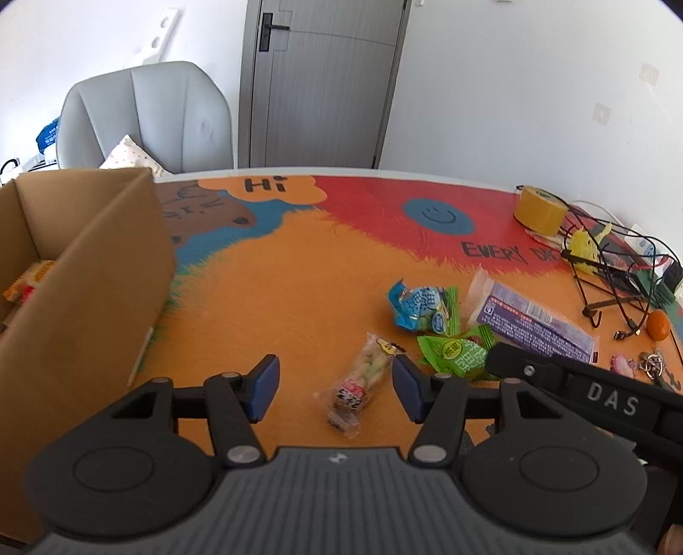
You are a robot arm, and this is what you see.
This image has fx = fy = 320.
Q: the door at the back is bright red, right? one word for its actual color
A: Grey
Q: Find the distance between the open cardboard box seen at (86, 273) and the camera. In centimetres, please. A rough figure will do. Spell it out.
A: Ten centimetres
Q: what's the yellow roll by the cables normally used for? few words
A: Sticking or sealing things
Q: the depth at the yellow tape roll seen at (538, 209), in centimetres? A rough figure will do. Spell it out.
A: Thirty-seven centimetres
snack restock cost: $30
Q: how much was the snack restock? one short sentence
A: The snack restock cost $30.
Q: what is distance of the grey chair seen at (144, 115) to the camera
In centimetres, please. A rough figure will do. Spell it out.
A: Sixty centimetres
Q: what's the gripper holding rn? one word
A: Nothing
